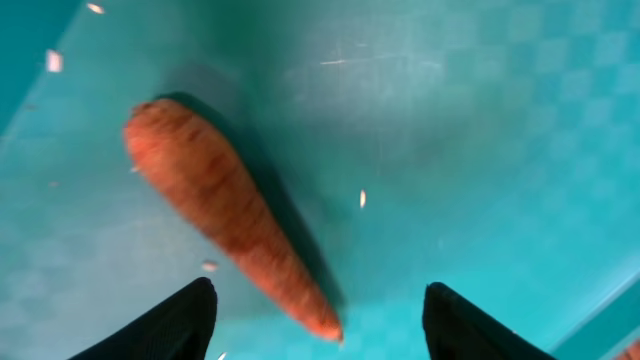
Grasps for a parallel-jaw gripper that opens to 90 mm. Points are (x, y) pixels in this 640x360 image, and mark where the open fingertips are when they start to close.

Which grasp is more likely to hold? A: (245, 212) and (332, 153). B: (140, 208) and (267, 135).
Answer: B

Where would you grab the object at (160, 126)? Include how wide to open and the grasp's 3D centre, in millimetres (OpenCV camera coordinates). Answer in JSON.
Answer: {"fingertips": [[212, 263], [296, 211]], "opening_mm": 40, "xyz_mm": [-27, 23, 130]}

